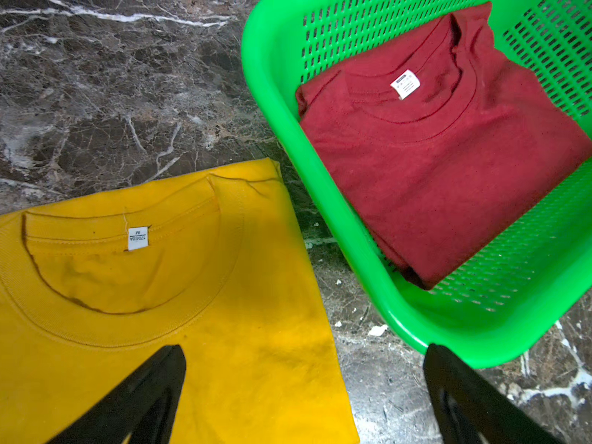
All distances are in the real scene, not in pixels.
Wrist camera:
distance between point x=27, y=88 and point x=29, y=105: 0.016 m.
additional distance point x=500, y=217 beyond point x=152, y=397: 0.143 m.
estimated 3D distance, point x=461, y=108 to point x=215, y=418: 0.336 m.
